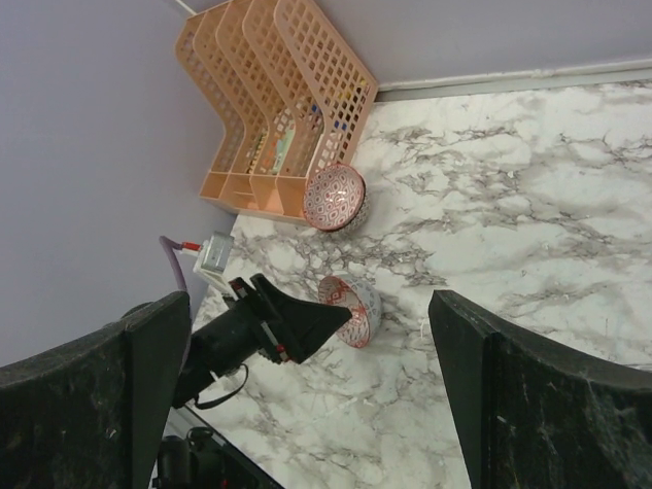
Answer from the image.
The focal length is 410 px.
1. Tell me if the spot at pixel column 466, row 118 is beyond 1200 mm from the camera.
No
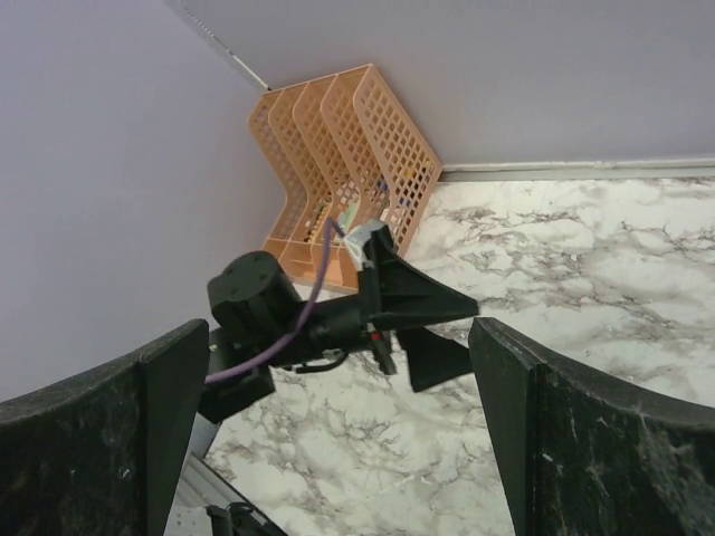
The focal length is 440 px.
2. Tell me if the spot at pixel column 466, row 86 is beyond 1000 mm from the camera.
No
